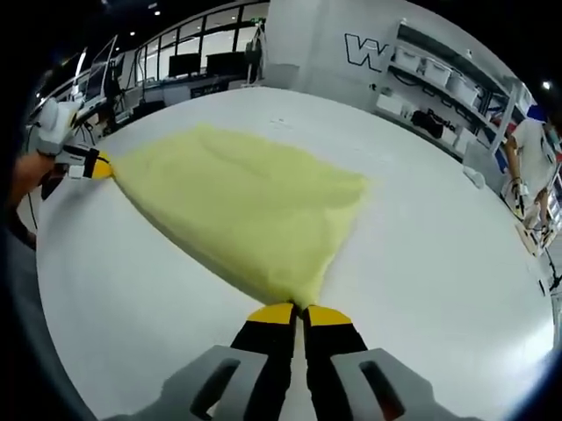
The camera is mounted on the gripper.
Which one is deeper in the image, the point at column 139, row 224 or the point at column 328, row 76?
The point at column 328, row 76
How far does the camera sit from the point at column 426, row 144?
Approx. 62.8 cm
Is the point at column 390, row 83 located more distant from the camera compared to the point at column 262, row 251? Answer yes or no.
Yes
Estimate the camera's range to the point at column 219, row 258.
Approx. 13.9 cm
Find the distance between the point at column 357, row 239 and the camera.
Approx. 17.4 cm
